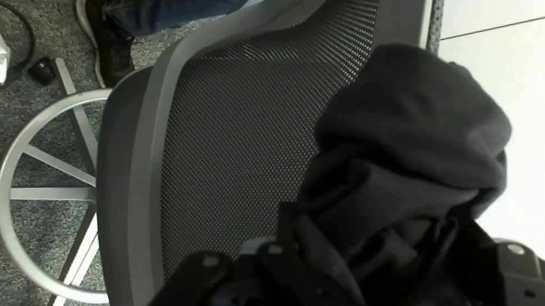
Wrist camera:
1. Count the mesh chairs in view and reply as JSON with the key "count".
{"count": 1}
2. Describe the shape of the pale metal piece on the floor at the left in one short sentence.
It is a round ring with straight spokes.
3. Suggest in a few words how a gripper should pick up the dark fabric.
Pinch a fold and lift gently.
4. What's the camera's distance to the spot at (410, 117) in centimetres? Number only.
13.1
